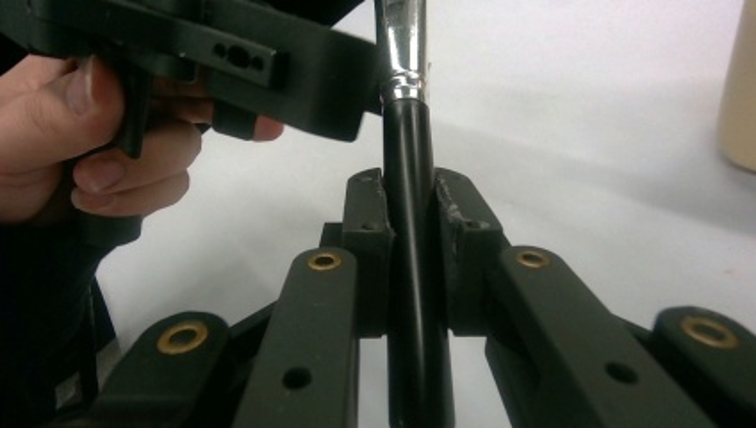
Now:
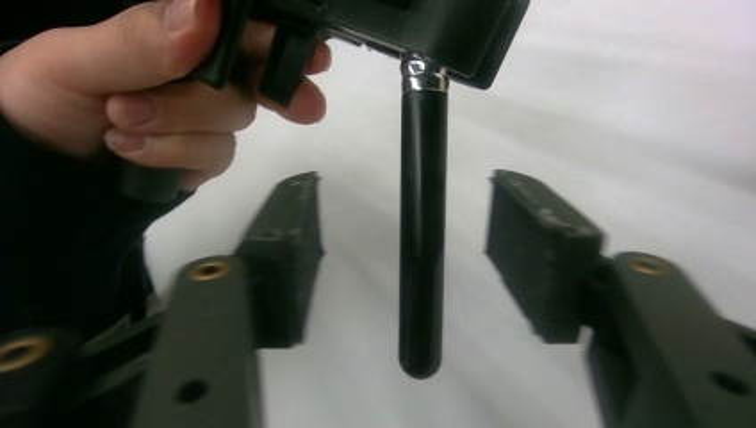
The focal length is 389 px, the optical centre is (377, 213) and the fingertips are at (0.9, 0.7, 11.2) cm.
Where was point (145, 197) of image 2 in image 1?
[103, 243]
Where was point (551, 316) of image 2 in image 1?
[458, 310]
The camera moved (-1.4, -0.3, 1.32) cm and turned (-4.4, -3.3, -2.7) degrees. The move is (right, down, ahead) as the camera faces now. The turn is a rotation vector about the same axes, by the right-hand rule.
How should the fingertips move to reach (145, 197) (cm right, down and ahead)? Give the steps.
Same point in image 1: (103, 243)
Lens distortion: small, but the parallax is too slight for a reliable depth
Depth ~ 15.8 cm
Right of the camera = (x - centre x) * depth / focal length = (145 - 377) * 15.8 / 389 = -9.4 cm
Down from the camera = (y - centre y) * depth / focal length = (197 - 213) * 15.8 / 389 = -0.6 cm
Offset = (right, down, depth) - fingertips = (-9.4, -0.6, 15.8) - (0.9, 0.7, 11.2) = (-10.3, -1.3, 4.6) cm
If I closed now, would that point be between the fingertips? no
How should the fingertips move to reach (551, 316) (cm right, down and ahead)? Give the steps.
Same point in image 1: (458, 310)
Lens distortion: small
Without the rotation = (458, 310) rotated by (4.4, 3.3, 2.7) degrees = (476, 284)
Disparity in x = 476 - 551 = -75 px
Pixels from centre = 476 - 377 = 99 px
Depth = (focal length * move right - pixels from centre * move ahead) / disparity = (389 * (-1.4) - 99 * 1.32) / (-75) = (-544.6 - 130.68) / (-75) = -675.28 / (-75) = 9.0 cm
Right of the camera = (x - centre x) * depth / focal length = (551 - 377) * 9.0 / 389 = 4.0 cm
Down from the camera = (y - centre y) * depth / focal length = (316 - 213) * 9.0 / 389 = 2.4 cm
Offset = (right, down, depth) - fingertips = (4.0, 2.4, 9.0) - (0.9, 0.7, 11.2) = (3.1, 1.7, -2.2) cm
If I closed now, would that point be between the fingertips? maybe
